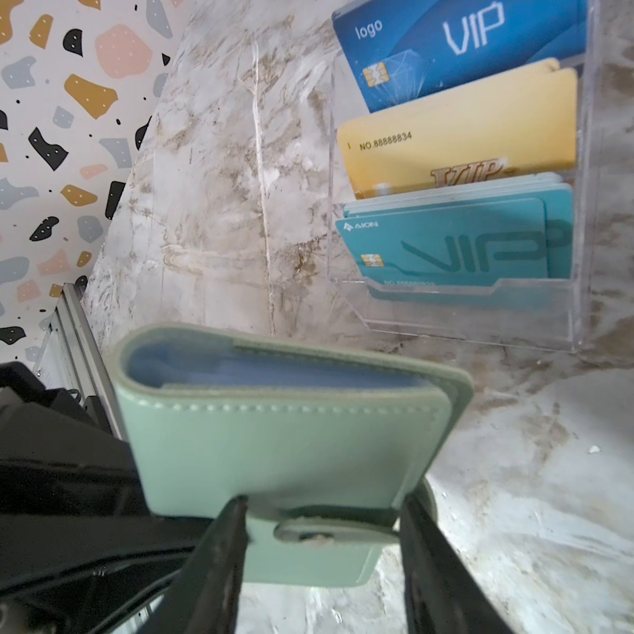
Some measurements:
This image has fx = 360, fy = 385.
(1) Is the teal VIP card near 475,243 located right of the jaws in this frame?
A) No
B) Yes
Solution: B
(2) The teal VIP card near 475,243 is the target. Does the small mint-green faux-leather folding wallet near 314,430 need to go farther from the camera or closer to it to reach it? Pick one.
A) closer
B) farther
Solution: B
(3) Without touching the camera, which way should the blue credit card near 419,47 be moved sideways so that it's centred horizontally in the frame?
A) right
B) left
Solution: B
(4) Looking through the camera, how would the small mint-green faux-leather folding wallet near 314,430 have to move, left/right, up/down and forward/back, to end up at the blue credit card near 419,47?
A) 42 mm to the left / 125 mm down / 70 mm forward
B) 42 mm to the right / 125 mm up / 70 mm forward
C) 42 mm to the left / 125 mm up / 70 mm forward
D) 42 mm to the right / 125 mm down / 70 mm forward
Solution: B
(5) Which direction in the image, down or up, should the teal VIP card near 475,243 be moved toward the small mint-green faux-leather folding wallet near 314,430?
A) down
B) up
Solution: A
